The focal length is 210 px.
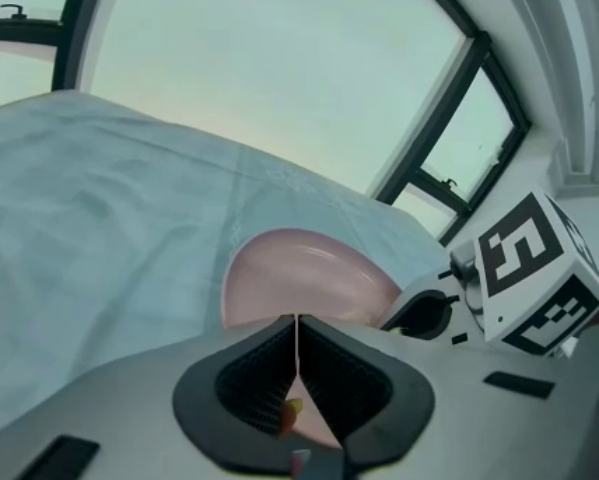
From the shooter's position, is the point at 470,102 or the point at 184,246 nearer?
the point at 184,246

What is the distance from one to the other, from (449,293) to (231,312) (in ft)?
0.625

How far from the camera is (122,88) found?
1.872ft

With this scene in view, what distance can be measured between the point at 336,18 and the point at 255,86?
1.437 ft

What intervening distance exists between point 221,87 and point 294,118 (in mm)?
329

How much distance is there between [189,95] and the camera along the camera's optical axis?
0.666 m

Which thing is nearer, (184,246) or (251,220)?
(184,246)

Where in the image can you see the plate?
[304,277]

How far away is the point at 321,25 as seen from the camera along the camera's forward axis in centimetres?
57.8

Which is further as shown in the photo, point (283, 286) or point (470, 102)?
point (470, 102)

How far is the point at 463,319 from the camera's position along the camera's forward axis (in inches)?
5.46

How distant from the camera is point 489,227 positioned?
12.6 centimetres

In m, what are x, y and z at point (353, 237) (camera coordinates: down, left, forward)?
(-0.005, -0.112, 0.437)

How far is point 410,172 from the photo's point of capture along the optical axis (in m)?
1.008

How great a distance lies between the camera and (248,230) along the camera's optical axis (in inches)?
11.49

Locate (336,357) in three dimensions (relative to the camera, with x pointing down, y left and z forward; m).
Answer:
(0.048, -0.015, 0.082)

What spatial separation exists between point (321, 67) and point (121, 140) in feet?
2.573

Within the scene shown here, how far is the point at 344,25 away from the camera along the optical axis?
0.587 meters
